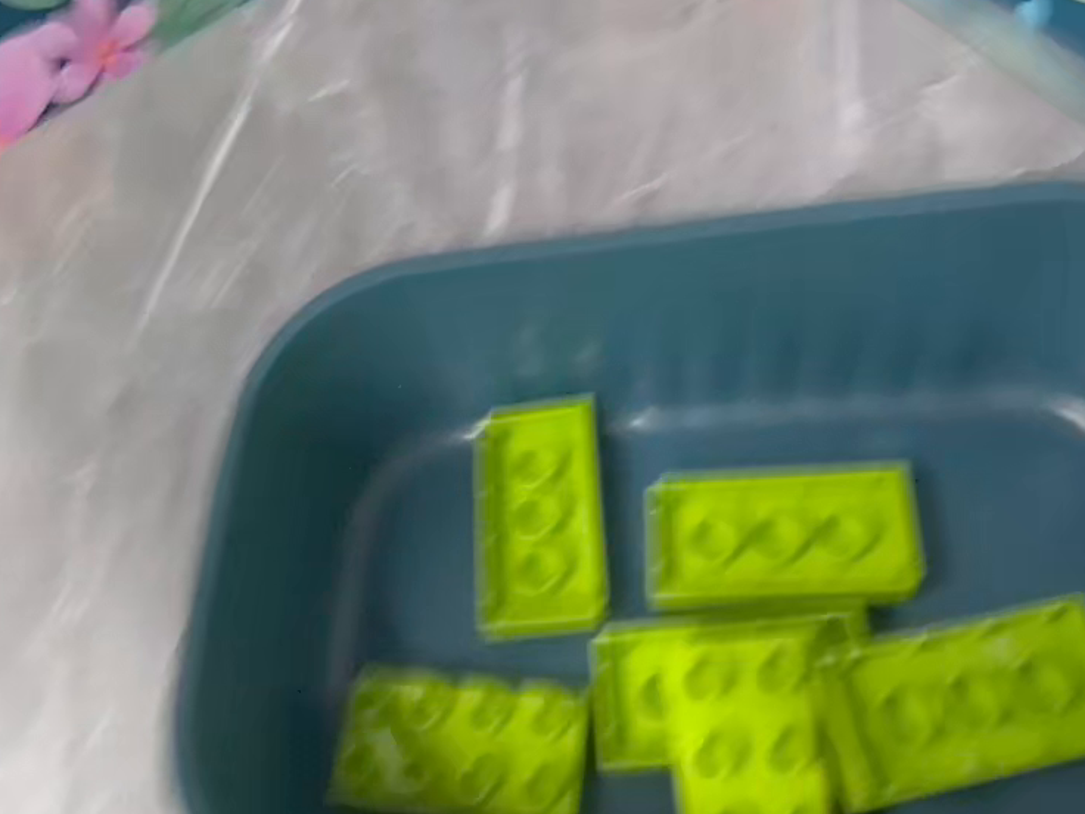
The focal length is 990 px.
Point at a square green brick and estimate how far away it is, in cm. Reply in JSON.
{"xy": [748, 536], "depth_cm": 26.0}
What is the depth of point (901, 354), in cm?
26.5
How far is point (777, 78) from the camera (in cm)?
35.6
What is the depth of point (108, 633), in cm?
31.6
